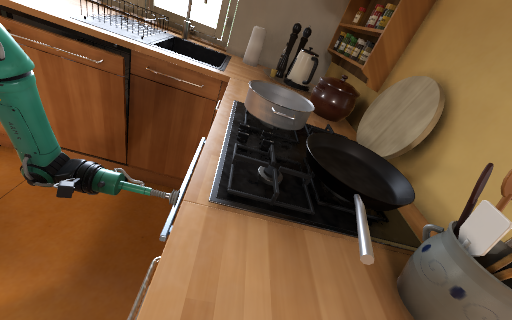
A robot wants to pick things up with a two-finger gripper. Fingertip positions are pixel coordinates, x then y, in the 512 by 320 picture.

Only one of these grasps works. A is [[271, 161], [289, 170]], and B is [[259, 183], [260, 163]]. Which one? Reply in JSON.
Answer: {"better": "B", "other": "misses"}

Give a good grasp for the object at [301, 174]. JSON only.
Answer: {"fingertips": [[260, 190], [283, 199]]}

